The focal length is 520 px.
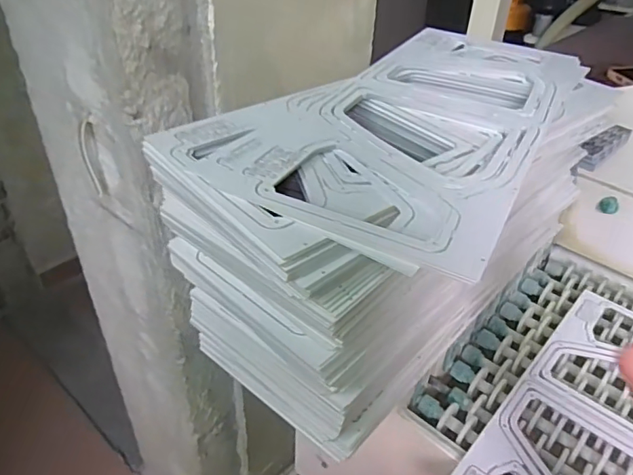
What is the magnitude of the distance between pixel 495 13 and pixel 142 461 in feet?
4.67

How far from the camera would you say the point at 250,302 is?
36.6cm

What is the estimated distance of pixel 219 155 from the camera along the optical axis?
355mm

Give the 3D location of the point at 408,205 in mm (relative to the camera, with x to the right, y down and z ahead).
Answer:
(57, -20, 318)

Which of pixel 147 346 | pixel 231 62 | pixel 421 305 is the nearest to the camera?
pixel 421 305

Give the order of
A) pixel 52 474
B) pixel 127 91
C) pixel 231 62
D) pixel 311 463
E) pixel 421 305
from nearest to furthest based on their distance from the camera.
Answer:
pixel 421 305
pixel 127 91
pixel 231 62
pixel 311 463
pixel 52 474

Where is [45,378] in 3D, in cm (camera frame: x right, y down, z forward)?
(-99.1, 51.4, 188.3)

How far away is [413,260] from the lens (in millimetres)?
275

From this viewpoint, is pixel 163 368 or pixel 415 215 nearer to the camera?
pixel 415 215

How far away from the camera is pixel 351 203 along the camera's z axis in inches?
12.62

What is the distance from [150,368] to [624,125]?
926 millimetres

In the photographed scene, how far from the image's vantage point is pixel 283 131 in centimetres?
37.8

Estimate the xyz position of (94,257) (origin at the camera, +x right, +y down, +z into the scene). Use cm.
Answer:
(-39.9, 3.6, 92.8)

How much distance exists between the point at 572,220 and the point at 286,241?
615 millimetres

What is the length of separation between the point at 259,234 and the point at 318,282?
4.4 cm

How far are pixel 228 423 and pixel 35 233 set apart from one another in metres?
1.28

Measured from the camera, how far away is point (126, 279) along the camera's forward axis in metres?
0.86

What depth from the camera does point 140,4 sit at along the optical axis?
0.56 m

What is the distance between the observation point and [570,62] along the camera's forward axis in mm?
540

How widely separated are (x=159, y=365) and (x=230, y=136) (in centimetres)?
75.6

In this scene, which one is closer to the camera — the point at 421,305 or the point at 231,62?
the point at 421,305

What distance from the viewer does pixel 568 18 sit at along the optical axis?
3.132ft

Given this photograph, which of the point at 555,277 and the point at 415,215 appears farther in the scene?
the point at 555,277
